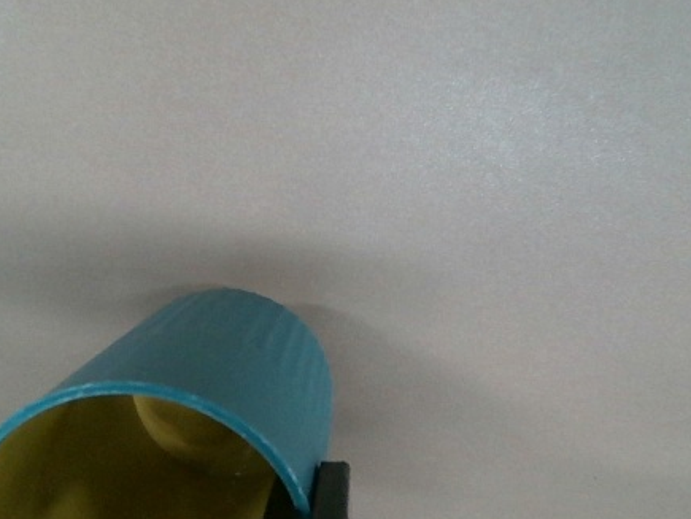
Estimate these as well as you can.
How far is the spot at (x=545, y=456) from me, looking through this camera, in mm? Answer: 246 mm
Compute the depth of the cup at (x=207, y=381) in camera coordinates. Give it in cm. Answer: 13.5 cm
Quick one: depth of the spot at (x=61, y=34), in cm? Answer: 23.0 cm
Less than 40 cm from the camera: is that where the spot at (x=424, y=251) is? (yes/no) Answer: Yes
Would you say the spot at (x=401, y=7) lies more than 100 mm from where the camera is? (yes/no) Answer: Yes
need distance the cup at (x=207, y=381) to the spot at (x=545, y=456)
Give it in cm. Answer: 16.6 cm
